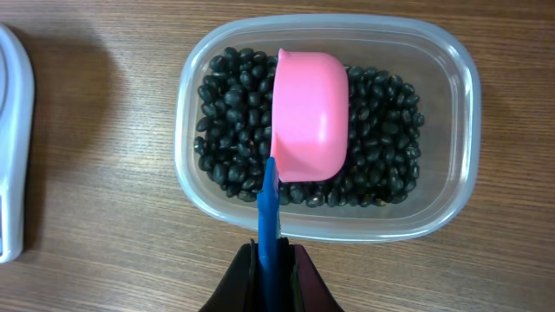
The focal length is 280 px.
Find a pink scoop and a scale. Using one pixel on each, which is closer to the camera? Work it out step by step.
Pink scoop: at (310, 85), depth ≈ 13.0 cm
Scale: at (16, 70), depth ≈ 23.7 cm
Depths: 13.0 < 23.7
Closer to the camera: pink scoop
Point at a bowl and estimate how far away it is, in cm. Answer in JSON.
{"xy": [403, 46], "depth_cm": 15.4}
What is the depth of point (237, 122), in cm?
17.2
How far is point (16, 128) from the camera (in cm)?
23.7
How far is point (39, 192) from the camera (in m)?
0.253
